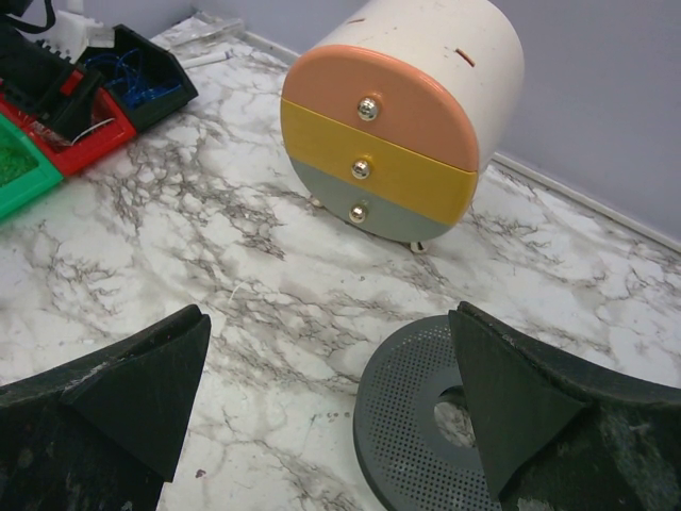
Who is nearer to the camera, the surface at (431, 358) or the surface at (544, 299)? surface at (431, 358)
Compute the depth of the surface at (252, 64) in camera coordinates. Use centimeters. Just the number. 77.2
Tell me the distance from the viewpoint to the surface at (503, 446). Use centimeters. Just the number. 9.9
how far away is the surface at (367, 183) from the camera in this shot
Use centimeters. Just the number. 46.7
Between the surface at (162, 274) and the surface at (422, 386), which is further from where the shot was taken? surface at (162, 274)
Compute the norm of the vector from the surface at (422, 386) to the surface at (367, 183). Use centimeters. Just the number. 22.3
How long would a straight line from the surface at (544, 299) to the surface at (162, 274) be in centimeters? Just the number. 48.2
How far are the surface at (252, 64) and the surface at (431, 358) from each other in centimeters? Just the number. 64.0
